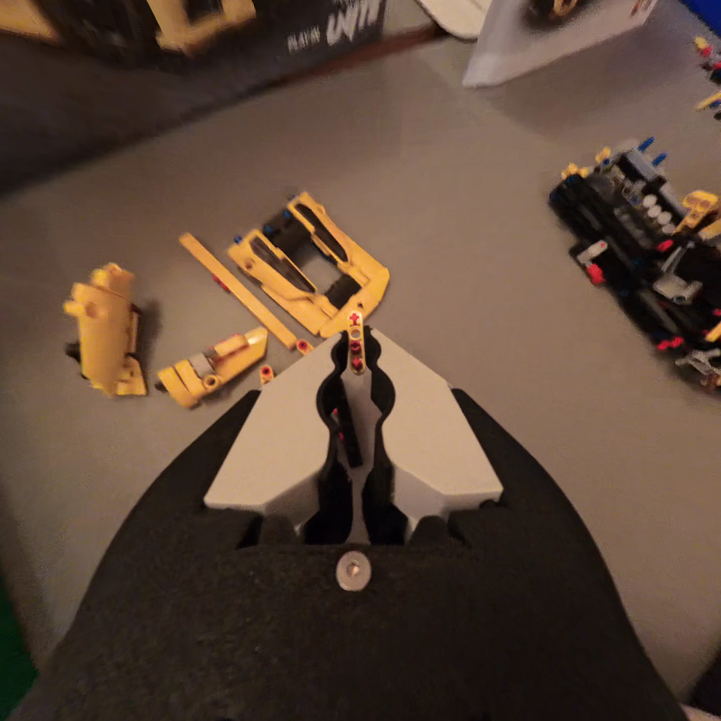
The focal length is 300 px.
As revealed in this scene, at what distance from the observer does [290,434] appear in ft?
0.261

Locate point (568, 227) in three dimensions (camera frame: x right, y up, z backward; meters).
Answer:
(0.175, 0.112, -0.254)

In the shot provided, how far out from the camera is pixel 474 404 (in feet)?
0.295

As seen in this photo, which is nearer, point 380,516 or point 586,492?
point 380,516

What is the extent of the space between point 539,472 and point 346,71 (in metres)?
0.343

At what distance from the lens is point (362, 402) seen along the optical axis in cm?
19.4

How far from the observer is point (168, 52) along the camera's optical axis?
7.33 inches

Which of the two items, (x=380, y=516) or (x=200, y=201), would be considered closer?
(x=380, y=516)

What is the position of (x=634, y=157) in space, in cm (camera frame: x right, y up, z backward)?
(22.3, 16.6, -24.6)

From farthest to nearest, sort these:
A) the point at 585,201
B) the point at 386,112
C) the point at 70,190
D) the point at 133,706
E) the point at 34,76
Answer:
the point at 386,112
the point at 585,201
the point at 70,190
the point at 34,76
the point at 133,706

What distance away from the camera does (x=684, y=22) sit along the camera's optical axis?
354 mm

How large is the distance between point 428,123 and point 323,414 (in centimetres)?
29.0

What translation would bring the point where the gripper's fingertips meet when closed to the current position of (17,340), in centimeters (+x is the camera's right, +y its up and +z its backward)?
(-19.9, -0.3, -2.2)

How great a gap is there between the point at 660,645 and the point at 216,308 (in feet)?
1.125

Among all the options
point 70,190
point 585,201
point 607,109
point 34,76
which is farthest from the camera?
point 607,109

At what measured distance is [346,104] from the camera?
0.255 m

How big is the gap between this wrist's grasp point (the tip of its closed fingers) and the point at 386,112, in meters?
0.226

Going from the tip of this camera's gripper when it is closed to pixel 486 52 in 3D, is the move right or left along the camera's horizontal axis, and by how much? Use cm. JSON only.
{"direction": "right", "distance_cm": 10.6}

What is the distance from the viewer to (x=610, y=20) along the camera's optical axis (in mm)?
308

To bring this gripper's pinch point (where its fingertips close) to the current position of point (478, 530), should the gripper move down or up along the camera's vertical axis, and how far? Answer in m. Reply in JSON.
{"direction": "down", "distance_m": 0.048}

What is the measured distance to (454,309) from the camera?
0.220 m

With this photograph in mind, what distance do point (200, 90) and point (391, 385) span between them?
0.854 feet

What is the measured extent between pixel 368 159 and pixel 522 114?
162 millimetres

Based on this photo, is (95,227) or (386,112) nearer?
(95,227)

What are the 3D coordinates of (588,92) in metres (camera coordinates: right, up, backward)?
(0.226, 0.266, -0.300)

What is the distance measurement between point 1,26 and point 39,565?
25.9cm

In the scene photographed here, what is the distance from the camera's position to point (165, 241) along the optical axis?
203 millimetres
